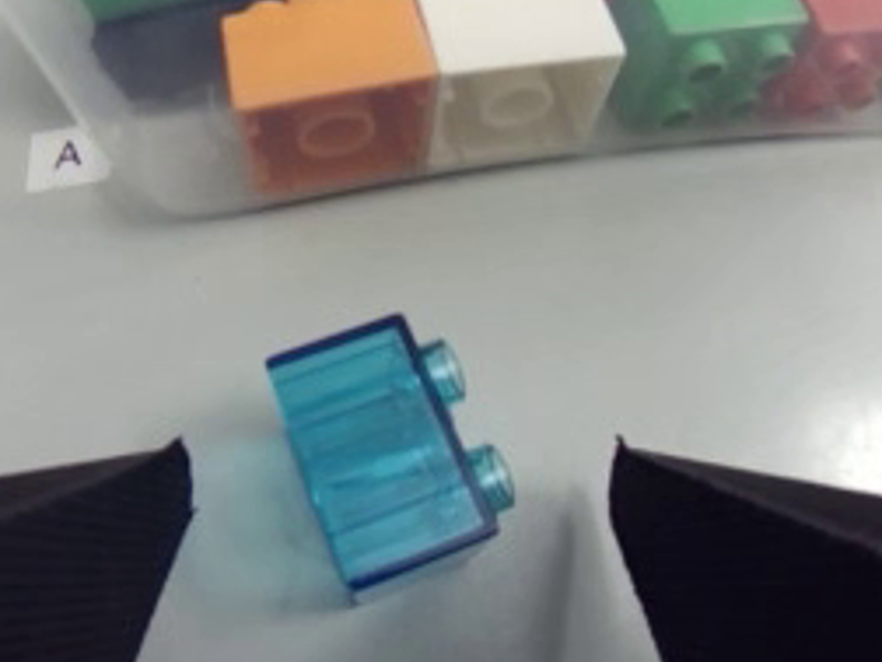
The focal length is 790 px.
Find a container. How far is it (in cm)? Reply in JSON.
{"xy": [519, 68], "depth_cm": 11.9}
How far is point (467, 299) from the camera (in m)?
0.137
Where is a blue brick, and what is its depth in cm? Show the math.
Location: (376, 460)
Opposite edges: (343, 332), (436, 559)
Size in pixels = √((436 − 343)² + (559 − 332)²) = 245 px
Real size ≈ 3.1 cm
Distance = focal length × real size / size in pixels = 790 × 3.1 / 245 = 10.0 cm
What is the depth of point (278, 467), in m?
0.123
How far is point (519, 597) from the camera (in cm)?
11.4
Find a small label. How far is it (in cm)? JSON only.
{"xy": [57, 159], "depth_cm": 14.9}
